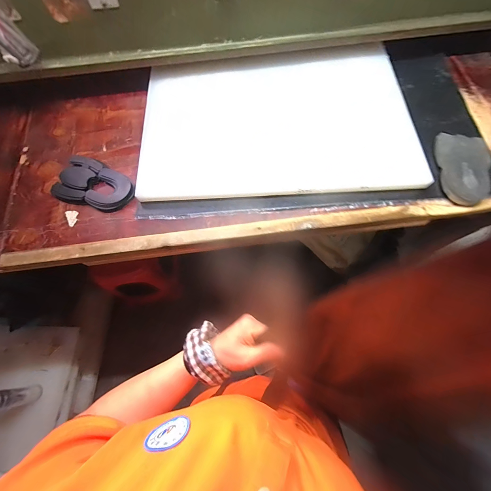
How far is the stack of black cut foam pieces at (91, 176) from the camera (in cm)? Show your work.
Endpoints: (59, 174), (132, 198)
Real span ≈ 19.7 cm
Span in the image = √((132 - 59)² + (198 - 174)²) = 77 px
Focal length ≈ 240 px
Depth = focal length · real span / span in the image = 240 · 19.7 / 77 = 61.4 cm
